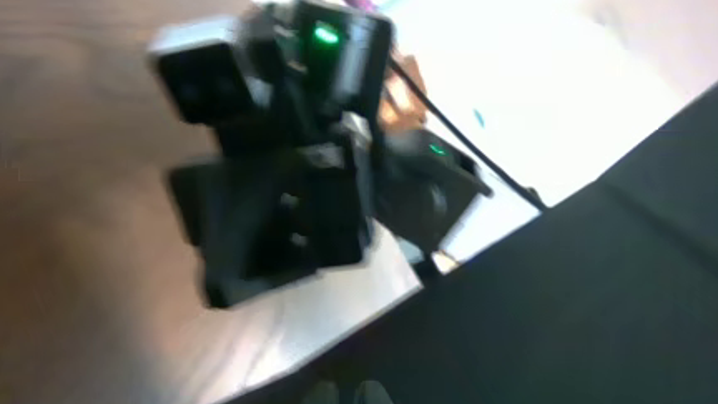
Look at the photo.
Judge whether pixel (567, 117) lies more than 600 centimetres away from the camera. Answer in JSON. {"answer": false}
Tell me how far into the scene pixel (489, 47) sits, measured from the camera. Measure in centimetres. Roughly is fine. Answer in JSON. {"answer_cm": 256}
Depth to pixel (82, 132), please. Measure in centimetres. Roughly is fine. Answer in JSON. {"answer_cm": 36}
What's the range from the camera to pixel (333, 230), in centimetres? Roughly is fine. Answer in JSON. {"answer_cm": 27}
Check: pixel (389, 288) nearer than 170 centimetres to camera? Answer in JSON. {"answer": true}
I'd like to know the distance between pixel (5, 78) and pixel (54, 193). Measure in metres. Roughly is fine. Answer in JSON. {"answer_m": 0.08}
